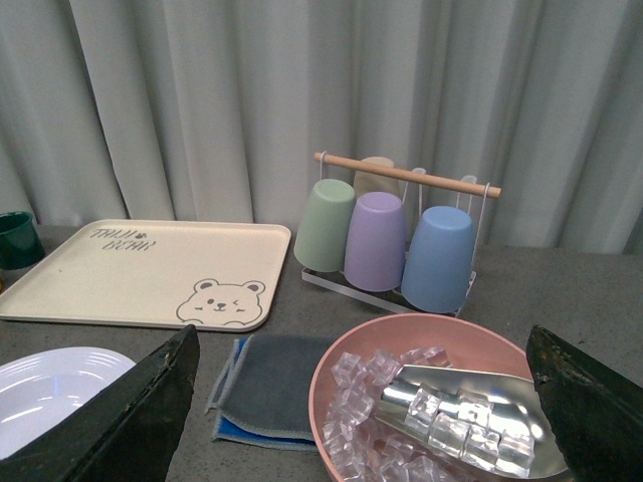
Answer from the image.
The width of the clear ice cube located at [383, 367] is 2.5 centimetres.
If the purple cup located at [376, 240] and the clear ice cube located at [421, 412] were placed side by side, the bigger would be the purple cup.
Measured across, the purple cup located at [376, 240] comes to 6.9 centimetres.
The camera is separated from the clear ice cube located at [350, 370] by 35.3 centimetres.
